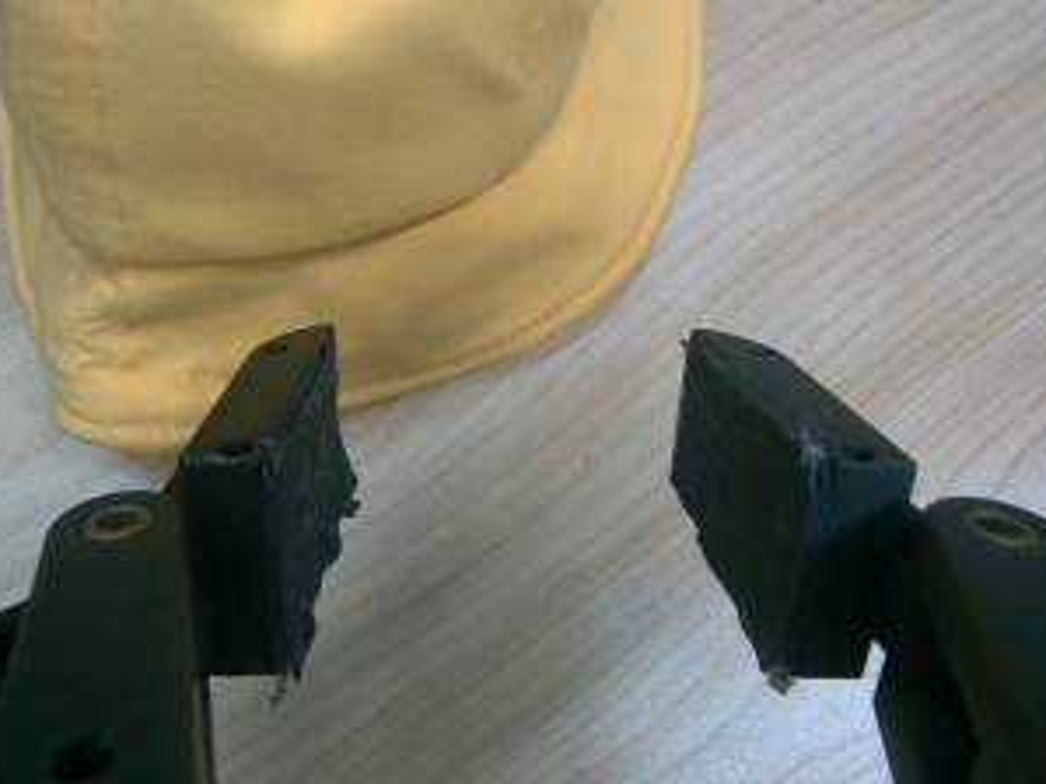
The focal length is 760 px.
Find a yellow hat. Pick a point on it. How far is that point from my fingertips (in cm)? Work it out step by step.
Where the fingertips would meet: at (505, 415), depth ≈ 11.4 cm
Yellow hat: at (341, 134), depth ≈ 11.8 cm
Ahead = object depth - fingertip depth = 11.8 - 11.4 = 0.4 cm
Right of the fingertips ≈ -2.5 cm
Down from the fingertips ≈ -4.3 cm
Distance = √(ahead² + right² + down²) = √(0.4² + (-2.5)² + (-4.3)²) = 5.0 cm
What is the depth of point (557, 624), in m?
0.152
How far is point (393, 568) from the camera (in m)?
0.157
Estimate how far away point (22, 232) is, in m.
0.180
